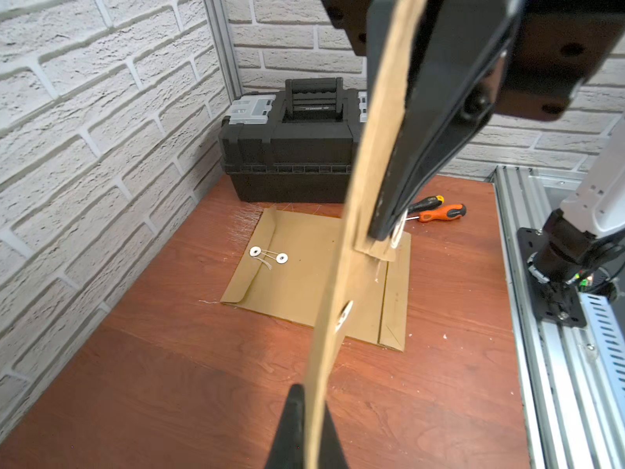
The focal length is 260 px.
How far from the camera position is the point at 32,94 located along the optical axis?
359mm

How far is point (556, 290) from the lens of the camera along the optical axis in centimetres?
46.3

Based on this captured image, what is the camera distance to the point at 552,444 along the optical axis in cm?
34.4

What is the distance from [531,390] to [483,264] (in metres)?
0.210

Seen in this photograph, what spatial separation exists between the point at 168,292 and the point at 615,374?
756 millimetres

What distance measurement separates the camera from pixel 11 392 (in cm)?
39.2

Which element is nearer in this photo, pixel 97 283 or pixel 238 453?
pixel 238 453

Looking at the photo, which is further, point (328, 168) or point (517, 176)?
point (517, 176)

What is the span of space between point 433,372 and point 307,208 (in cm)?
40.4

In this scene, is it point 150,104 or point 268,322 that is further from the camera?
point 150,104

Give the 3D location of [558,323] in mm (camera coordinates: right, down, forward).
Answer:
(403, 137, 436)

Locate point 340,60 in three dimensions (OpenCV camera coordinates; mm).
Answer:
(66, -394, 654)

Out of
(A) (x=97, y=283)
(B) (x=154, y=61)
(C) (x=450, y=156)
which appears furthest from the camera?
(B) (x=154, y=61)

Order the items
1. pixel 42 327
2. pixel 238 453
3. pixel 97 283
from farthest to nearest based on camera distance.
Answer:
pixel 97 283, pixel 42 327, pixel 238 453

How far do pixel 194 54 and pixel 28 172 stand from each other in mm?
411

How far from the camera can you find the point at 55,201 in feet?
1.325

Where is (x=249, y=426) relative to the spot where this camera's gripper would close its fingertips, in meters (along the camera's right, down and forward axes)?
(-0.090, 0.208, 0.279)

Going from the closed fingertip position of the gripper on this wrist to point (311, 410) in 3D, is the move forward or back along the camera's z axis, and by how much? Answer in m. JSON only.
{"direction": "back", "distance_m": 0.018}

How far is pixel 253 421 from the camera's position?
1.230 ft

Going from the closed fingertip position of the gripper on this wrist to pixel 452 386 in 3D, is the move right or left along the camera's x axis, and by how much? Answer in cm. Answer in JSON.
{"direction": "right", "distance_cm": 21.0}

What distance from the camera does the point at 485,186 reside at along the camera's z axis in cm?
66.1

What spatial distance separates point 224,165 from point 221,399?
434 mm

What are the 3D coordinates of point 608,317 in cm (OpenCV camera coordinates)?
(48.8, 12.8, 44.0)

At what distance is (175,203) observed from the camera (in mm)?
623

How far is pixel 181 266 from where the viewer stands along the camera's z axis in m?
0.564

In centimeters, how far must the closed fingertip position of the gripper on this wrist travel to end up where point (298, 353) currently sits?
36.2

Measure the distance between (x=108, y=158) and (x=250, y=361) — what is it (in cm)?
41.8
